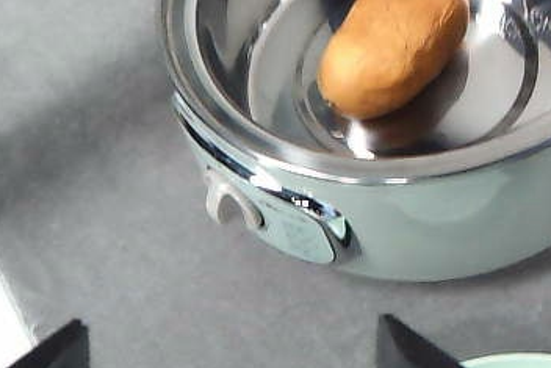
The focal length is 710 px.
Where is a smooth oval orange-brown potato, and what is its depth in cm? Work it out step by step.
Position in the image: (392, 39)
Edge pixels: (355, 4), (431, 80)
Size in pixels = sqrt((431 - 355)^2 + (80 - 4)^2) = 107 px
Physical size ≈ 5.6 cm
Depth = focal length * physical size / size in pixels = 710 * 5.6 / 107 = 37.2 cm
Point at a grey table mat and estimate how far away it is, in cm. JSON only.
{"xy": [108, 191], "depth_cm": 48.3}
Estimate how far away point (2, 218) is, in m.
0.498
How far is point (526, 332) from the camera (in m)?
0.366
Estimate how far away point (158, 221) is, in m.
0.460
